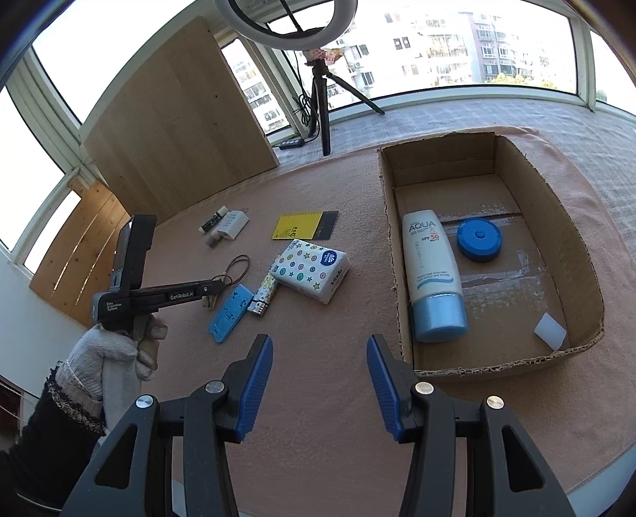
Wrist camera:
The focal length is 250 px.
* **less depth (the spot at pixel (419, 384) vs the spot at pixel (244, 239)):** the spot at pixel (419, 384)
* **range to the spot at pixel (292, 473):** 159 millimetres
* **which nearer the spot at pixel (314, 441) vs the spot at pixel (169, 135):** the spot at pixel (314, 441)
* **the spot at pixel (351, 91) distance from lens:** 430 millimetres
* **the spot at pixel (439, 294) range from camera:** 173 millimetres
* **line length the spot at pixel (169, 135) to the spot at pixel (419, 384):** 646 millimetres
